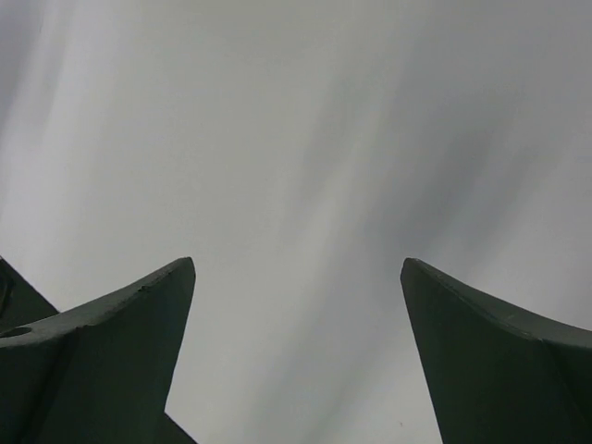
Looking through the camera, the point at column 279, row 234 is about 33.8cm away.
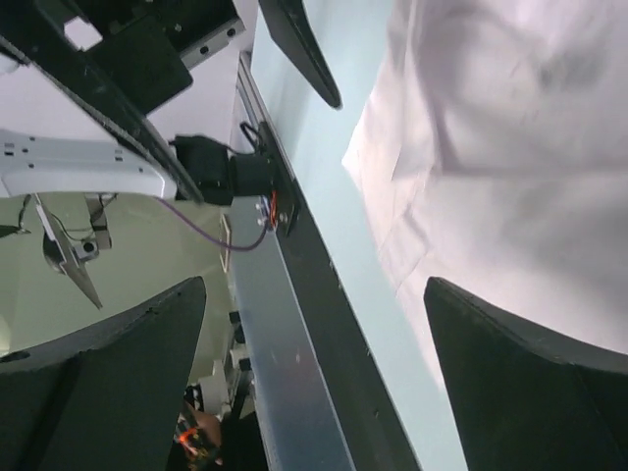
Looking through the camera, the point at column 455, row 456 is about 26.5cm away.
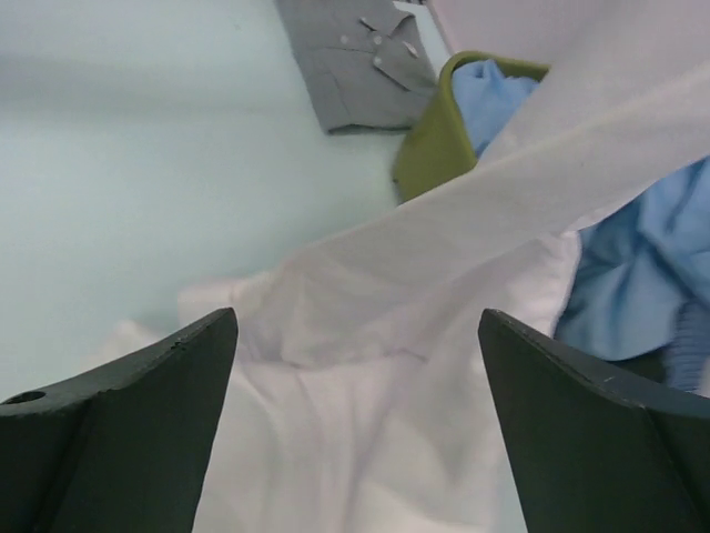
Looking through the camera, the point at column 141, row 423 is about 8.9cm away.
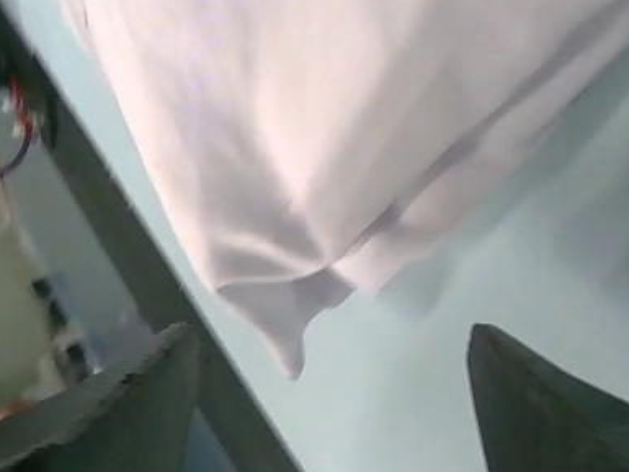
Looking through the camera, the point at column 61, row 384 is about 119.9cm away.
